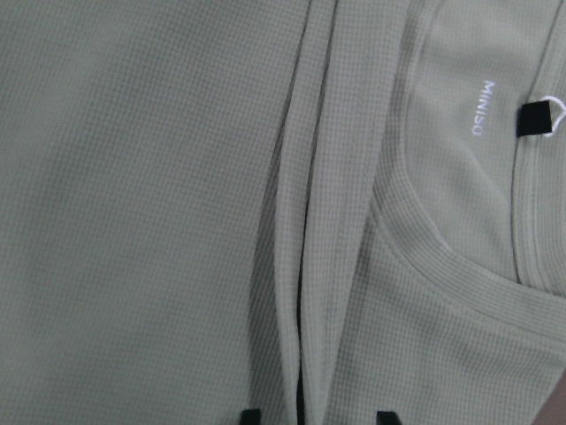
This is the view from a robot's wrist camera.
**What's the distance from my viewpoint to point [83, 343]?
A: 81 millimetres
B: 645 millimetres
C: 323 millimetres
D: 161 millimetres**
D

**Determine whether point [166, 319] is located at a distance greater than 270 millimetres from the camera.
A: Yes
B: No**
B

**In this photo, does point [465, 402] lie less than 140 millimetres from the point the shot was taken from?
A: No
B: Yes**
A

**What's the depth to point [216, 185]?
A: 169 millimetres
B: 244 millimetres
C: 352 millimetres
D: 509 millimetres**
A

**Give the 3D distance separating point [83, 343] and point [488, 102].
A: 102 millimetres
B: 386 millimetres
C: 751 millimetres
D: 198 millimetres**
D

